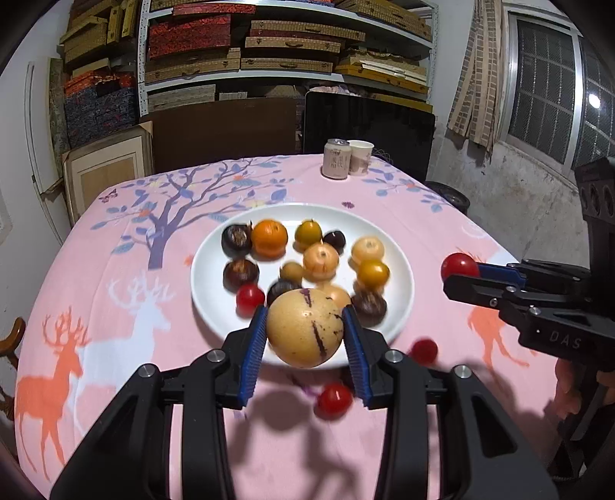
**Question:** How far does the spot at (231, 85) sit from the plate located at (200, 269)? A rough figure will do.
**Answer:** approx. 1.29 meters

**Question:** Is the spot at (263, 211) nearer the camera than the plate located at (200, 269) is?
**Answer:** nope

**Question:** What distance separates the spot at (114, 282) from the camera? A rough figure will do.
**Answer:** approx. 0.25 meters

**Question:** Order the spot at (236, 357) and the spot at (465, 125) by distance to the camera: which is closest?
**Answer:** the spot at (236, 357)

**Question:** Depth check: is the spot at (474, 292) in front of the spot at (231, 85) from the camera's point of view?
**Answer:** yep

